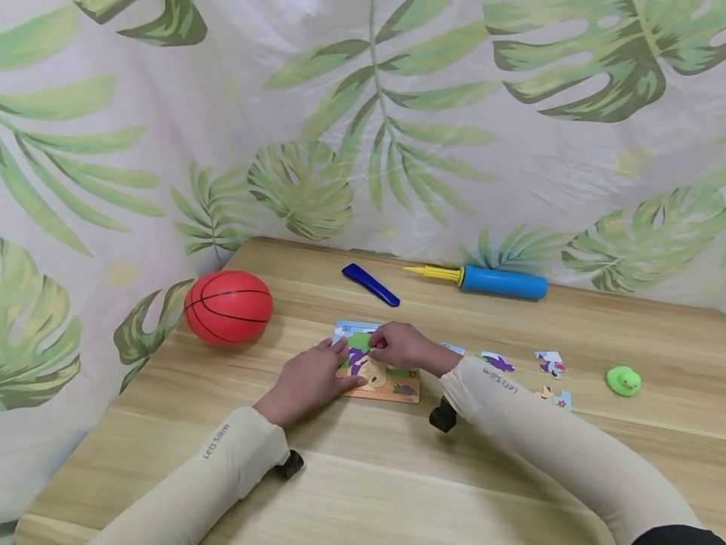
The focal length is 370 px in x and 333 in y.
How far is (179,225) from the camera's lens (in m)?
0.649

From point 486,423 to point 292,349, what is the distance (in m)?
0.330

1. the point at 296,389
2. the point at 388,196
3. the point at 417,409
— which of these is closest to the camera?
the point at 296,389

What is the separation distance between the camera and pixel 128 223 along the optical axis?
527 mm

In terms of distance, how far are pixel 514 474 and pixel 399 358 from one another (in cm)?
21.9

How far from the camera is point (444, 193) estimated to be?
0.638 metres

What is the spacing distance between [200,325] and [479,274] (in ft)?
1.596

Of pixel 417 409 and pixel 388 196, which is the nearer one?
pixel 417 409

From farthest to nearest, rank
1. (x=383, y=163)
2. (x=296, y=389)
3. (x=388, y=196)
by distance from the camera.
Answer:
(x=388, y=196), (x=383, y=163), (x=296, y=389)

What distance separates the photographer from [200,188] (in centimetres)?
68.4

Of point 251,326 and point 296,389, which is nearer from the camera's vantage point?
point 296,389

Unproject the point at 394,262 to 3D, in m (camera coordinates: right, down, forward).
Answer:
(0.068, -0.022, 0.771)

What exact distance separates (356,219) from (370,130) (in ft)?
0.660

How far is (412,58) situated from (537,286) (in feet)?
1.574

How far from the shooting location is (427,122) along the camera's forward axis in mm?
538

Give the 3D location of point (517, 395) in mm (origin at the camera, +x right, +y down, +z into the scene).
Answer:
(174, 155, 405)

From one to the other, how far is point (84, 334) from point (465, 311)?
575 millimetres

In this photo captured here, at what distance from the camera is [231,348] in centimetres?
60.8

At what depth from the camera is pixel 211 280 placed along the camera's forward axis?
1.789 feet

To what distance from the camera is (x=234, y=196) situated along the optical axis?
734 millimetres

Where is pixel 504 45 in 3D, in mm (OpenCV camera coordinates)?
(179, -320, 455)

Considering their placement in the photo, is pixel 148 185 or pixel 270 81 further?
pixel 148 185

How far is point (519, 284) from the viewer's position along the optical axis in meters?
0.686
